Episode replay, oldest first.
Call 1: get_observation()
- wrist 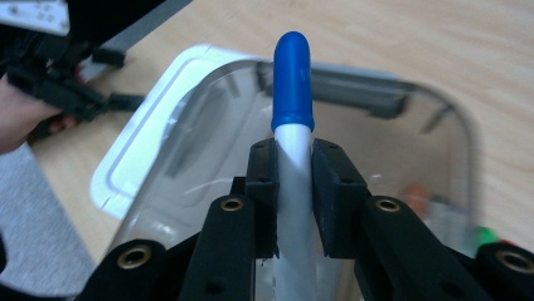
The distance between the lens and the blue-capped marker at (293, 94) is 0.114 m.
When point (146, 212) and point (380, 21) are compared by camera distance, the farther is point (380, 21).
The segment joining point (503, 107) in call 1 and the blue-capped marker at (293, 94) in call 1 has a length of 0.283 m.
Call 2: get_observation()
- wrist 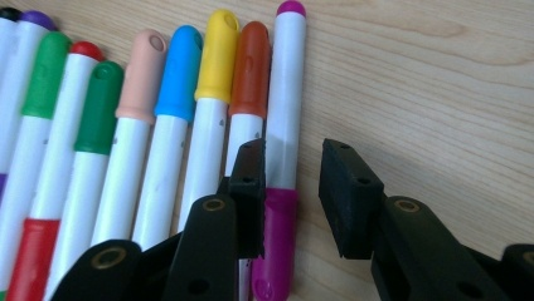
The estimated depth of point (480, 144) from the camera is 0.120 m.
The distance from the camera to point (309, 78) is 0.134 m.
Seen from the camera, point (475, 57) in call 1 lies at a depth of 0.308 m.
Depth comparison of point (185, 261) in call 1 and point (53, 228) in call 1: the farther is point (53, 228) in call 1.
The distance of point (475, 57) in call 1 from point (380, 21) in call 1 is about 0.118 m.
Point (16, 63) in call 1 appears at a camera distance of 0.270 m.
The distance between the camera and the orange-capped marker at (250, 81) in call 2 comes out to 0.122 m.
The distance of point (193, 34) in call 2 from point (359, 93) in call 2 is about 0.085 m.
